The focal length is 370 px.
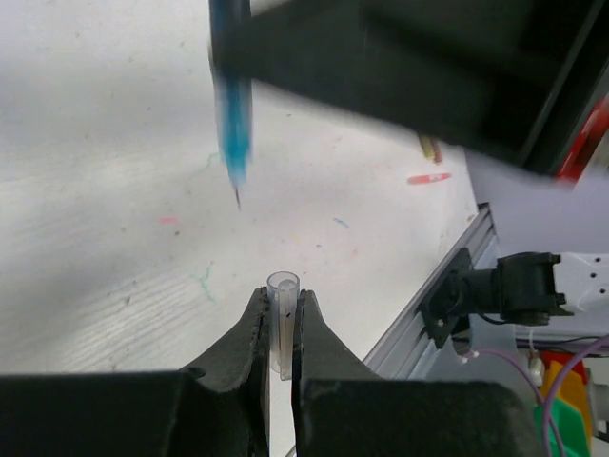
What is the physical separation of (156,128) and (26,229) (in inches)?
3.75

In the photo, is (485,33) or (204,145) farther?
(204,145)

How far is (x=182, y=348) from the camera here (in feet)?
0.749

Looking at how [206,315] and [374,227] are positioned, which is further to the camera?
[374,227]

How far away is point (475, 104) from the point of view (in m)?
0.091

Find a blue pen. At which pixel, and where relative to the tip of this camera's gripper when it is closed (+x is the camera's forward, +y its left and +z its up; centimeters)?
(233,105), offset (-5.4, 1.1, 5.6)

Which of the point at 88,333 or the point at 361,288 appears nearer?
the point at 88,333

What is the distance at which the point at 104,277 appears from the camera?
0.657ft

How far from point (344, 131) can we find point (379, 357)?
0.243 metres

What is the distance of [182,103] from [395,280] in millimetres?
303

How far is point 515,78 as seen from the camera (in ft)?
0.292

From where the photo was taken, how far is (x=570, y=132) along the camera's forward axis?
8.6 centimetres

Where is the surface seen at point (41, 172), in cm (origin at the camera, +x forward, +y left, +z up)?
(18.4, 13.5, 3.0)

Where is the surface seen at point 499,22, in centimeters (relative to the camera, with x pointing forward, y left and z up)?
(8.6, -4.4, 4.9)

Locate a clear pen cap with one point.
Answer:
(283, 284)

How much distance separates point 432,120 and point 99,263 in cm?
18.6

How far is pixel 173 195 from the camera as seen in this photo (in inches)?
9.36

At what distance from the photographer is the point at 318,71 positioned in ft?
0.277

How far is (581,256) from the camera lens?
43.1 centimetres
